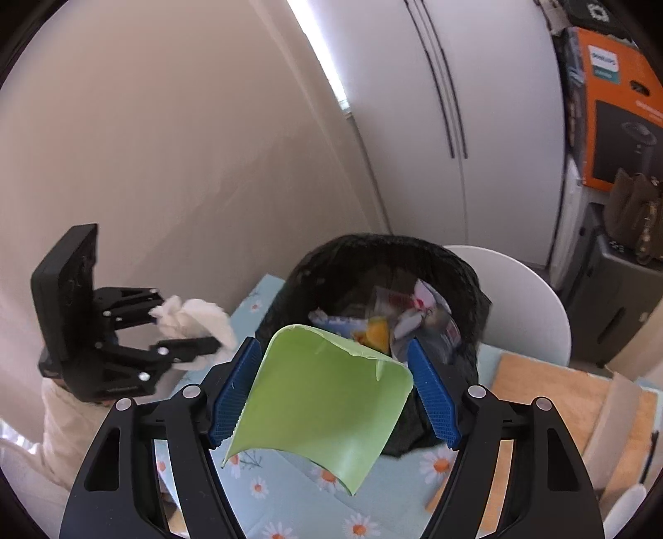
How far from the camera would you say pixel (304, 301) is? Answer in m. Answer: 0.348 m
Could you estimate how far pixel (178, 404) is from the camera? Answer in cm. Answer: 6.4 cm
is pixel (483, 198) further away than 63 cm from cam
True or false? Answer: true
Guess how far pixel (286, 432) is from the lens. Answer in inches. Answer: 4.3 in
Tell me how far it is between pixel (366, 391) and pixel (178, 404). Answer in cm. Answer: 9.1 cm
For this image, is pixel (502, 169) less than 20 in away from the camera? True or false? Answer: false
